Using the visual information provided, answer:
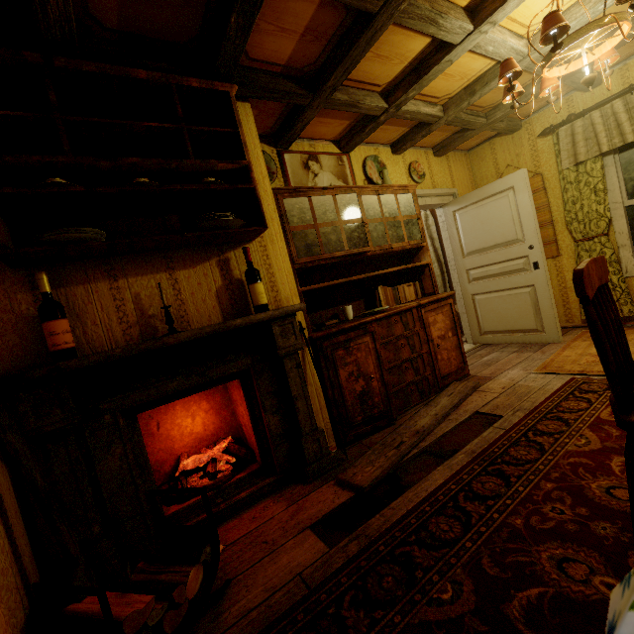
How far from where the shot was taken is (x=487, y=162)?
4.76 m

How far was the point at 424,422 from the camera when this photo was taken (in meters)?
2.58

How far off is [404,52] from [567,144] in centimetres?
271

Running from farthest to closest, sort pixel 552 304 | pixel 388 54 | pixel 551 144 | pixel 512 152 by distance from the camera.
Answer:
pixel 512 152
pixel 551 144
pixel 552 304
pixel 388 54

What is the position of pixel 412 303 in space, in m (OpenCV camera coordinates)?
(0.95, -0.13, 3.16)

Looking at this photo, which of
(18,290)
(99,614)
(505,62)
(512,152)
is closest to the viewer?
(99,614)

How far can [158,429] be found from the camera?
7.81 feet

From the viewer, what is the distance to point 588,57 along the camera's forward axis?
230 centimetres

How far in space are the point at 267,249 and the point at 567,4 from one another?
292cm

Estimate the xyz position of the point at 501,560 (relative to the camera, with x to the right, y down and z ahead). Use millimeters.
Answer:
(752, 990, 1291)

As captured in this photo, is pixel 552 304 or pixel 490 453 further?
pixel 552 304

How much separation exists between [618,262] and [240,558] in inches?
196

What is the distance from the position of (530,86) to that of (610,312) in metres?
3.48

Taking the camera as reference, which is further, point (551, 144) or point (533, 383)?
point (551, 144)

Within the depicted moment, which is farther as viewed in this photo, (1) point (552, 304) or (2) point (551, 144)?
(2) point (551, 144)

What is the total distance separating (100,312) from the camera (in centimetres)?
184

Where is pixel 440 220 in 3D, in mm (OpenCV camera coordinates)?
(1834, -1437, 4715)

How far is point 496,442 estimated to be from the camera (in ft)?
6.95

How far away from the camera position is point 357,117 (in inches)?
127

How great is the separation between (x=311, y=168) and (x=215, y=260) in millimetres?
1788

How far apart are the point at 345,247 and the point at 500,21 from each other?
1891mm

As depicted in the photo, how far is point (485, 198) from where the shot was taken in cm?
410

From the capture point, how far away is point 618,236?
3.75m
